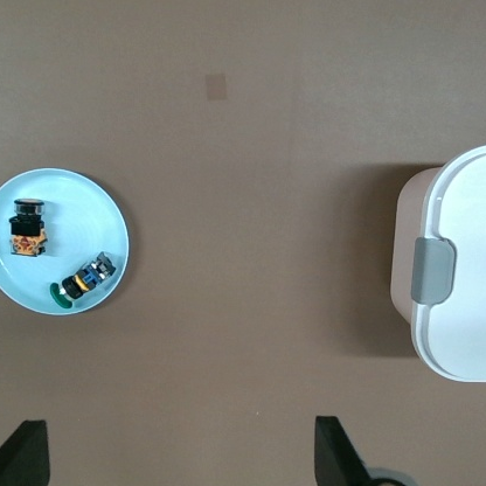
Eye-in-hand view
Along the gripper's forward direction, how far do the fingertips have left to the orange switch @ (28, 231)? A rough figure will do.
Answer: 39 centimetres
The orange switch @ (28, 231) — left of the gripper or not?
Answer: yes
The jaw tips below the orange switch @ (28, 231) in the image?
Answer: yes
